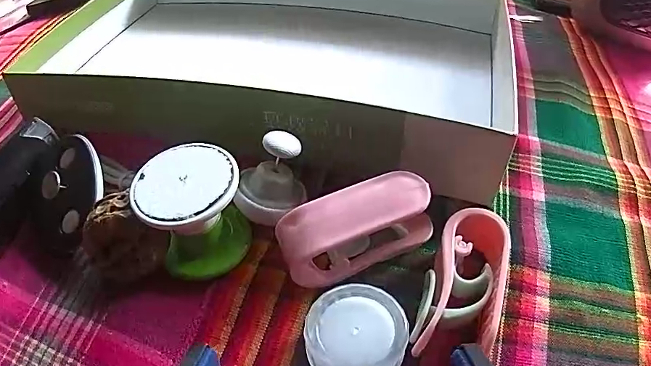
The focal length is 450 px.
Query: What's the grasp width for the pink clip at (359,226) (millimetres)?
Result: around 25 mm
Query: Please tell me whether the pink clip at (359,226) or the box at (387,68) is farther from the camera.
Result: the box
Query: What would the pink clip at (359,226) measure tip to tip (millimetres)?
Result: around 44 mm
